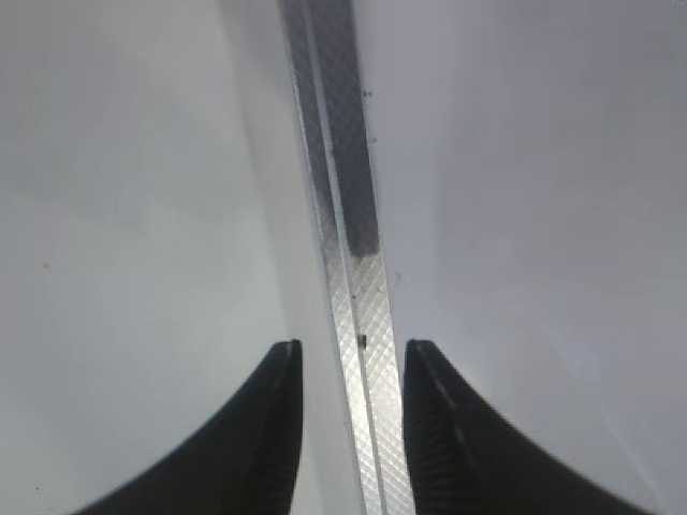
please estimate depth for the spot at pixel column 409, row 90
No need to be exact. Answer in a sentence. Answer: I'd say 16 cm.
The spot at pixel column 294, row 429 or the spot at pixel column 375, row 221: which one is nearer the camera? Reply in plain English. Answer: The spot at pixel column 294, row 429, by the look of it.
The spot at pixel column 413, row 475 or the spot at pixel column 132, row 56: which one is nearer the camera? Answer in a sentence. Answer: The spot at pixel column 413, row 475 is closer to the camera.
